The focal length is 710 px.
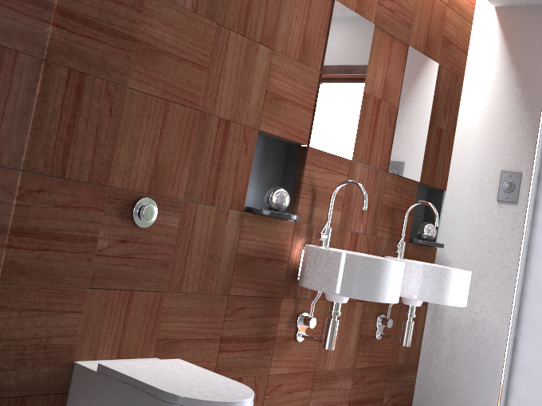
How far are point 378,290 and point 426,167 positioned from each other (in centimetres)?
22

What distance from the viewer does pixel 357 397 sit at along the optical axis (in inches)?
47.0

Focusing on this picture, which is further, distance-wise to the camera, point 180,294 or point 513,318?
point 180,294

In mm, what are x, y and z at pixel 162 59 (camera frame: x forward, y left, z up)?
(1657, 255, 338)

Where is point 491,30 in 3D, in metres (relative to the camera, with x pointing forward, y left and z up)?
(1.12, -0.36, 0.28)

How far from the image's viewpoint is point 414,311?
1147mm

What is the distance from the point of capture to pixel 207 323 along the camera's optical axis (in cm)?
144

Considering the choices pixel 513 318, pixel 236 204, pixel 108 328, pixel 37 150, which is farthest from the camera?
pixel 37 150

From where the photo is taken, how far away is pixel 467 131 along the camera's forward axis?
1.13m

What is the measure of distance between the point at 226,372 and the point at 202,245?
0.26 meters

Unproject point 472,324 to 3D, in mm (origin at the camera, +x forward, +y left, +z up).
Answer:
(1080, -308, -186)

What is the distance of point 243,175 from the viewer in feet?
4.71

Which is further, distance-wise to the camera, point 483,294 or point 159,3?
point 159,3

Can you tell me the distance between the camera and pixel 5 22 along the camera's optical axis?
1.90 m

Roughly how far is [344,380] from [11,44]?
4.30 feet

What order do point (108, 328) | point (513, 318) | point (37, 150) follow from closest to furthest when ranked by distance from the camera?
point (513, 318), point (108, 328), point (37, 150)

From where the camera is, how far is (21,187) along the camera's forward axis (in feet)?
6.49

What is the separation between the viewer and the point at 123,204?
167 centimetres

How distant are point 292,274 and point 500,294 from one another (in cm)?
40

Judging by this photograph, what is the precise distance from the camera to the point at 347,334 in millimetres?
1222

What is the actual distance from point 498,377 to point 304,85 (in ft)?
2.10

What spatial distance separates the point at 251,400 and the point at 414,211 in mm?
481

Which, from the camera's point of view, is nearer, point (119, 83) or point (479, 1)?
point (479, 1)
